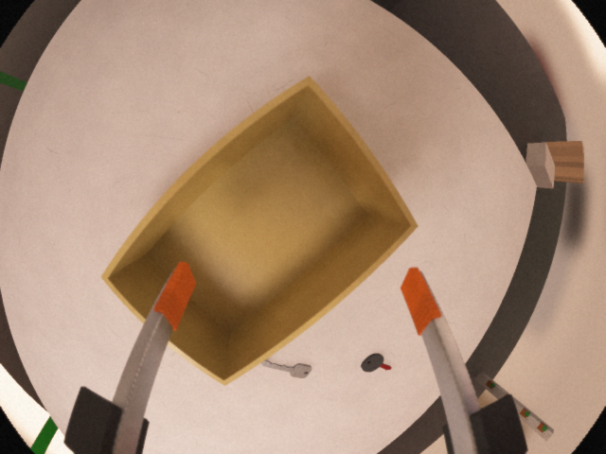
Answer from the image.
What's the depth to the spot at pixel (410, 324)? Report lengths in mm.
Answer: About 211 mm
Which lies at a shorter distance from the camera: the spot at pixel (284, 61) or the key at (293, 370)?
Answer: The spot at pixel (284, 61)
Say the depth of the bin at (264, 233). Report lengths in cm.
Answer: About 16.0 cm
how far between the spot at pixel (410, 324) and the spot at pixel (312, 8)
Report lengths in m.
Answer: About 0.351 m
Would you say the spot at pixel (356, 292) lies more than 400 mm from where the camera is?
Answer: No
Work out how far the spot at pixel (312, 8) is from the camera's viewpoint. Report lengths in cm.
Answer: About 13.5 cm
